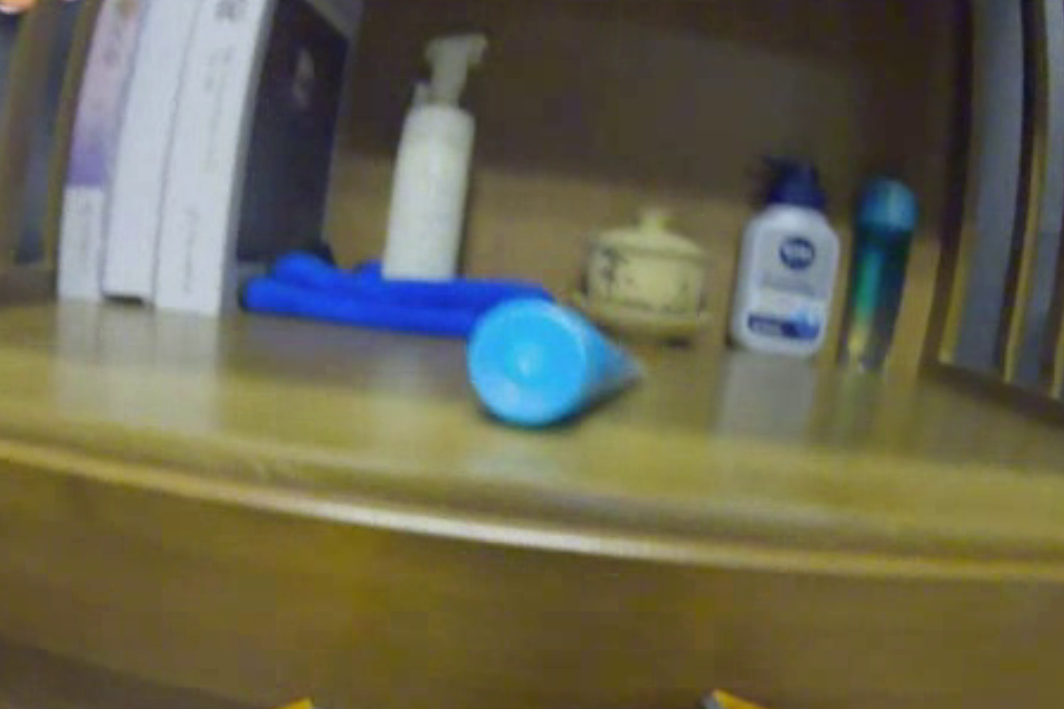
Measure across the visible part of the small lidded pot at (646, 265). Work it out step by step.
Real size ≈ 7.1 cm
Opposite edges: (581, 277), (708, 277)
Size in the image = 708 - 581 = 127 px
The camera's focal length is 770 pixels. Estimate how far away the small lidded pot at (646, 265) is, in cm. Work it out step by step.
Depth = focal length * real size / size in the image = 770 * 7.1 / 127 = 43.0 cm
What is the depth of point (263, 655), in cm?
14.0
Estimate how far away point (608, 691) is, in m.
0.14
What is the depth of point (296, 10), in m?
0.34
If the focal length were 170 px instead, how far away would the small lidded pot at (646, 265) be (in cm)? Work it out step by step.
Depth = focal length * real size / size in the image = 170 * 7.1 / 127 = 9.5 cm
